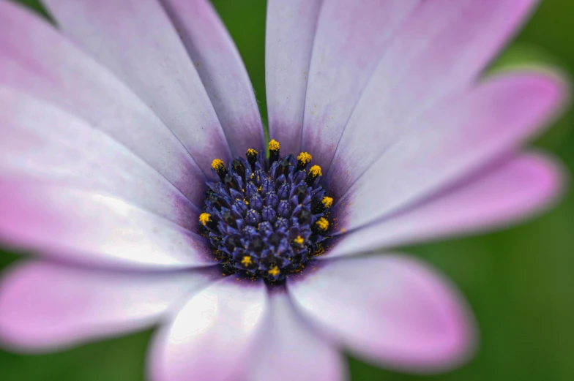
**Question:** Along the viewing direction, how far away is the petal seen at (466,206), in cm? Round it. Digits only.
**Answer:** 9

